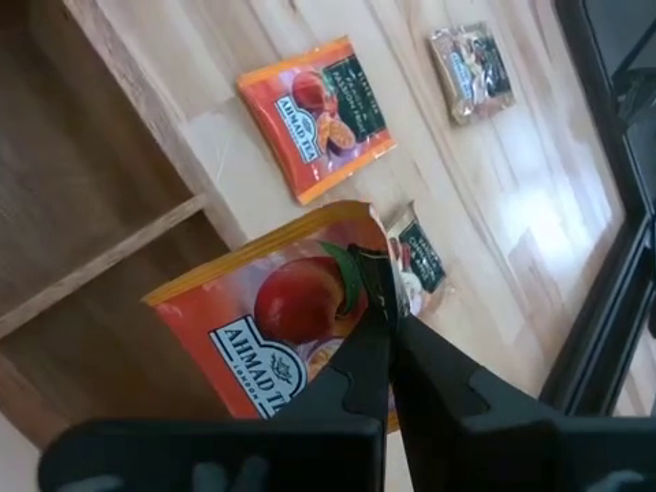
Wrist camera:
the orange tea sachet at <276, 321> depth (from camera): 104 mm
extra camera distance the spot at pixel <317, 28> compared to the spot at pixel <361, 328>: 140 mm
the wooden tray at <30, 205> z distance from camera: 149 mm
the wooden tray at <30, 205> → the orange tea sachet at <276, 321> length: 102 mm
